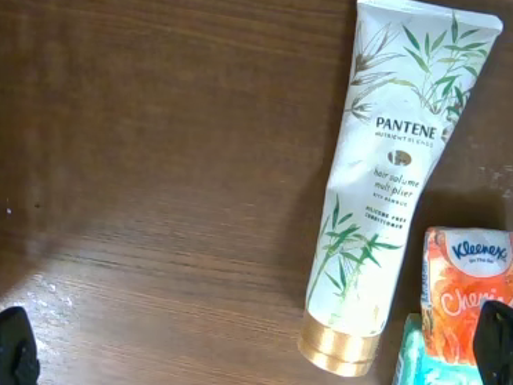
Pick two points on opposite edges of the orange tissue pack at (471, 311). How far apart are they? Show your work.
Real size ≈ 7.7 cm
Endpoints: (468, 363), (477, 229)
Size in the image = √((477 - 468)² + (363 - 229)²) = 134 px
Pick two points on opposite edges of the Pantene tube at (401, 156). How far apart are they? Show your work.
Real size ≈ 21.2 cm
Endpoints: (359, 374), (431, 5)
Size in the image = √((431 - 359)² + (374 - 5)²) = 376 px
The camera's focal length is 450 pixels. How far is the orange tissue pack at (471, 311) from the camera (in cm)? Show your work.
Depth = focal length · real size / size in the image = 450 · 7.7 / 134 = 25.9 cm
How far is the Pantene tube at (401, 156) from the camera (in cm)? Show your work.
Depth = focal length · real size / size in the image = 450 · 21.2 / 376 = 25.4 cm
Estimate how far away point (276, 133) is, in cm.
27.7
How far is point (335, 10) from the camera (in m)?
0.26
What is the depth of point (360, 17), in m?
0.24
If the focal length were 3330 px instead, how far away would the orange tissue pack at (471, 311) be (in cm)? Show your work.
Depth = focal length · real size / size in the image = 3330 · 7.7 / 134 = 191.4 cm
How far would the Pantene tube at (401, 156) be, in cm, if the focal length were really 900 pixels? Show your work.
Depth = focal length · real size / size in the image = 900 · 21.2 / 376 = 50.7 cm
